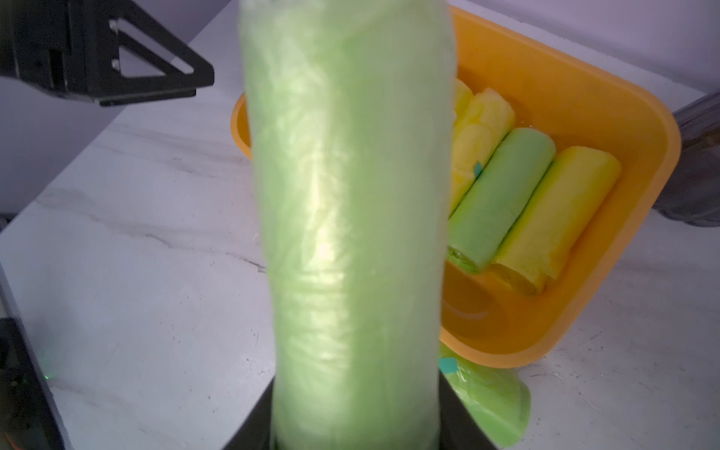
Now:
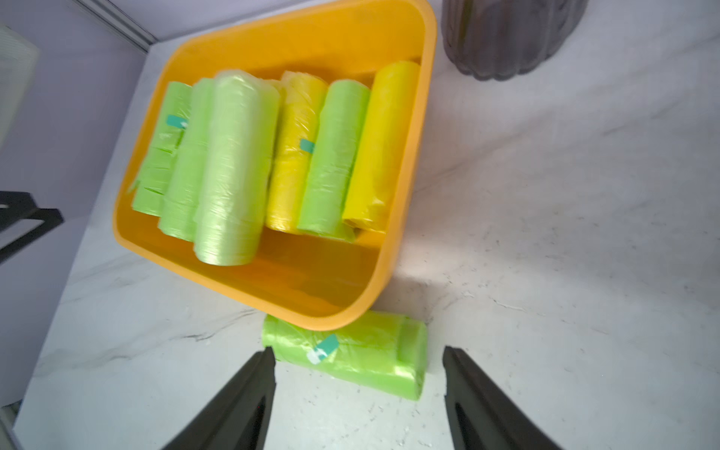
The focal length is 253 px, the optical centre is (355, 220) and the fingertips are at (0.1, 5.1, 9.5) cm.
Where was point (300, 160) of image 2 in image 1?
[468, 179]
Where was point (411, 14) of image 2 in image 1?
[644, 121]
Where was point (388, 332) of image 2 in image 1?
[511, 385]
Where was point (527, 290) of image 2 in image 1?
[612, 399]
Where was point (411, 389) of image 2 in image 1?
[509, 441]
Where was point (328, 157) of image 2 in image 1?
[501, 195]
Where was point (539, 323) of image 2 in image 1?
[611, 431]
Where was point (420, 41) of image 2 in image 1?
[636, 148]
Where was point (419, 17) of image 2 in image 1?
[663, 136]
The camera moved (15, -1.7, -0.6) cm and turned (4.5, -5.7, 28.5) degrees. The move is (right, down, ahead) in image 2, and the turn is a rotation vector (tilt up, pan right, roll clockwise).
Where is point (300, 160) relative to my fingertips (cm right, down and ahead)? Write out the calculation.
In image 1: (468, 179)
Lens distortion: small
Without the rotation = (468, 179) rotated by (-4.5, 5.7, -28.5) degrees = (466, 141)
Parallax in x = 466 - 300 = 166 px
Pixels from centre = 466 - 355 = 111 px
Depth = (focal length · move right - pixels from centre · move ahead) / parallax = (253 · 15 - 111 · (-0.6)) / 166 = (3795 - (-66.6)) / 166 = 3861.6 / 166 = 23.3 cm
Right of the camera ≈ -5.1 cm
Down from the camera ≈ -5.2 cm
Offset = (right, down, depth) - fingertips = (-5.1, -5.2, 23.3) - (0.1, 5.1, 9.5) = (-5.2, -10.3, 13.8) cm
Between the fingers? no
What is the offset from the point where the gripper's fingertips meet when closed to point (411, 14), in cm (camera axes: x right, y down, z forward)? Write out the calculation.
In image 1: (644, 121)
Lens distortion: small
Without the rotation = (644, 121) rotated by (-4.5, 5.7, -28.5) degrees = (604, -5)
Parallax in x = 604 - 411 = 193 px
Pixels from centre = 604 - 355 = 249 px
Depth = (focal length · move right - pixels from centre · move ahead) / parallax = (253 · 15 - 249 · (-0.6)) / 193 = (3795 - (-149.4)) / 193 = 3944.4 / 193 = 20.4 cm
Right of the camera ≈ 4.5 cm
Down from the camera ≈ -15.5 cm
Offset = (right, down, depth) - fingertips = (4.5, -15.5, 20.4) - (0.1, 5.1, 9.5) = (4.4, -20.6, 10.9) cm
Between the fingers? no
